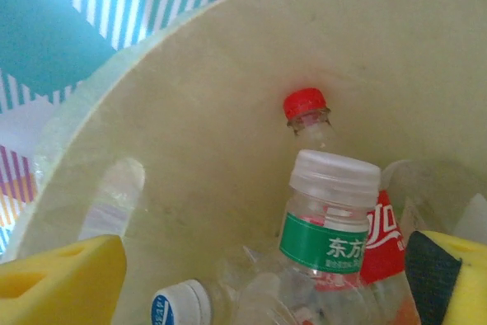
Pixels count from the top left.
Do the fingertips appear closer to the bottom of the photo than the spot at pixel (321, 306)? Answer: no
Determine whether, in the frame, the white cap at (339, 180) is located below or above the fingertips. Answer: above
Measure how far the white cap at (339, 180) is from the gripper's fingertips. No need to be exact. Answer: roughly 68 millimeters
